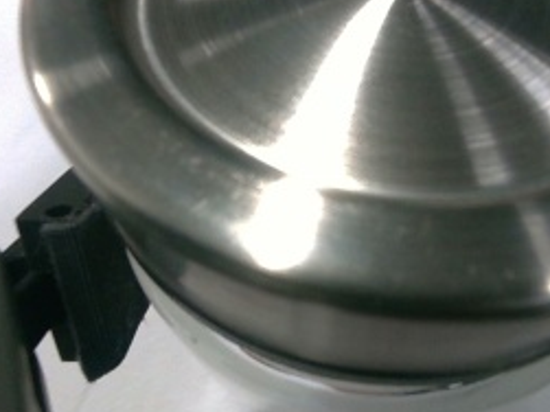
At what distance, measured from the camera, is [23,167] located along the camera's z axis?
22.4 centimetres

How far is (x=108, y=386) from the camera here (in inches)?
6.92

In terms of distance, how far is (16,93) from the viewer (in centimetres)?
24.7

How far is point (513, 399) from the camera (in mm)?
167

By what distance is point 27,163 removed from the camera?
22.5cm

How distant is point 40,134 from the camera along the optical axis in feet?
0.77

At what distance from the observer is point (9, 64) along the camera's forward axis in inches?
10.12

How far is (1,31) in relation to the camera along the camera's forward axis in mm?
270

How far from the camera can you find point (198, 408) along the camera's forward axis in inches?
6.74
